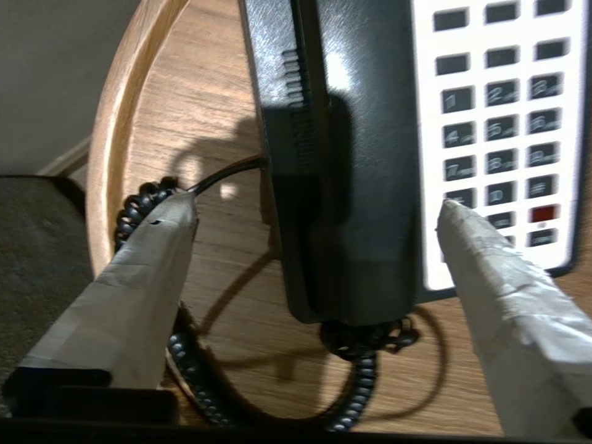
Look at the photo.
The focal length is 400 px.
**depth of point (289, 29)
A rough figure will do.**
171 mm

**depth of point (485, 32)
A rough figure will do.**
181 mm

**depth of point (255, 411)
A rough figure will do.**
248 mm

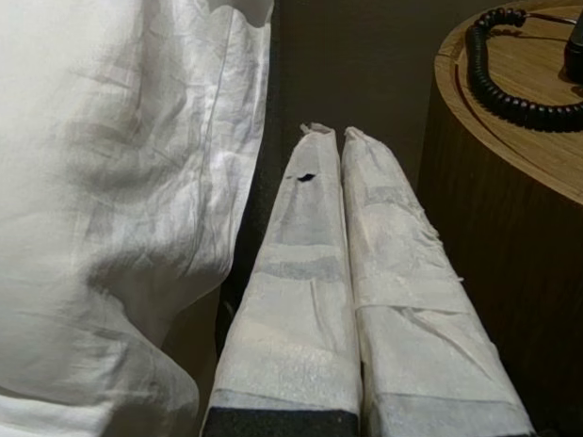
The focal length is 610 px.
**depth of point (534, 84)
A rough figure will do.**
465 mm

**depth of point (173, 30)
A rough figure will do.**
399 mm

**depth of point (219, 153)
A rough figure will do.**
399 mm

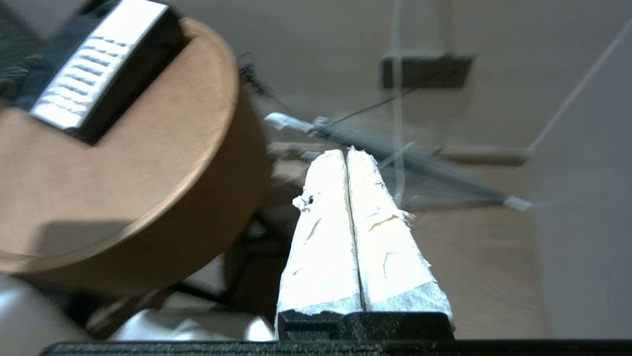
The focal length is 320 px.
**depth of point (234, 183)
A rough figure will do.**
404 mm

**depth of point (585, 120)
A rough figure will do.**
603 mm

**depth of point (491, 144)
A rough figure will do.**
835 mm

